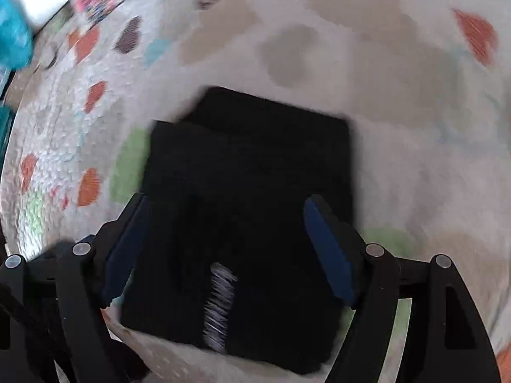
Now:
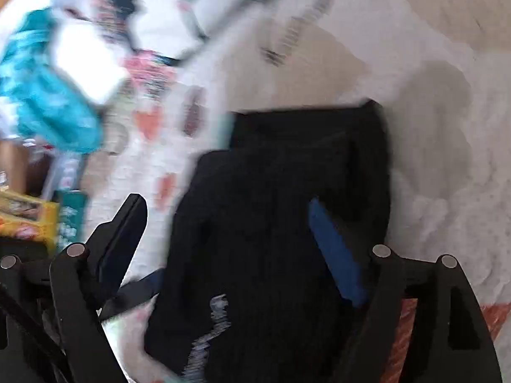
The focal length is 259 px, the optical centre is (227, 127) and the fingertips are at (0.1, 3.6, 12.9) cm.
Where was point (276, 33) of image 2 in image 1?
out of view
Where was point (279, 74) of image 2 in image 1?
[204, 16]
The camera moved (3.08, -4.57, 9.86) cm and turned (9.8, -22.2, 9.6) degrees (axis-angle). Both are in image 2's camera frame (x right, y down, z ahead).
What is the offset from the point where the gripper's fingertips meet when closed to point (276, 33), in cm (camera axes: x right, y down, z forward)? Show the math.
Same point in image 1: out of view, so can't triangulate
Depth by eye ≈ 25.7 cm
Right of the camera ≈ 5.2 cm
Down from the camera ≈ -9.9 cm
Offset = (right, down, depth) − fingertips = (5.2, -9.9, 25.7) − (0.1, 3.6, 12.9) = (5.1, -13.5, 12.8) cm
Would closing now pinch that exact spot? no
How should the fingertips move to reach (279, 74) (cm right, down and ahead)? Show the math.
Same point in image 1: (204, 16)
Lens distortion: too large to triangulate
Depth by eye ≈ 23.1 cm
Right of the camera ≈ 4.8 cm
Down from the camera ≈ -4.9 cm
Offset = (right, down, depth) − fingertips = (4.8, -4.9, 23.1) − (0.1, 3.6, 12.9) = (4.7, -8.5, 10.2) cm
Would closing now pinch that exact spot? no
